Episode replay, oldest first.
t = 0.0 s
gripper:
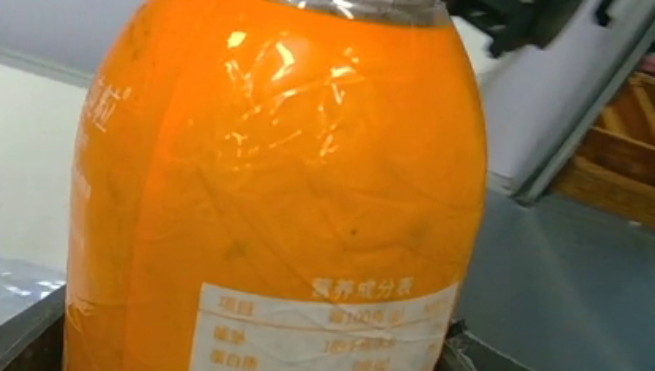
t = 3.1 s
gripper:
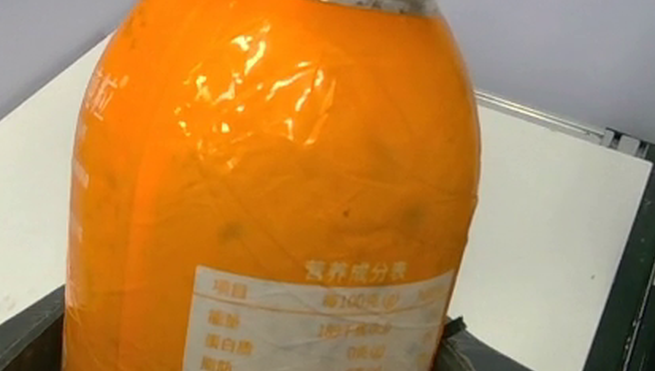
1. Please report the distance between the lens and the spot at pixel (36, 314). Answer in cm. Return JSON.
{"value_cm": 11.5}
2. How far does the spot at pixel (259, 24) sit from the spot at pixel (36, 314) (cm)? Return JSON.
{"value_cm": 6.8}
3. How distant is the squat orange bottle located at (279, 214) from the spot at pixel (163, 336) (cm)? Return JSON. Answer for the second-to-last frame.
{"value_cm": 2.3}
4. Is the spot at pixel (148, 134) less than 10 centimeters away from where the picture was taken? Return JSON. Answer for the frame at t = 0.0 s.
{"value": true}
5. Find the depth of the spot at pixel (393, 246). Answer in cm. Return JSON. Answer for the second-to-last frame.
{"value_cm": 8.5}
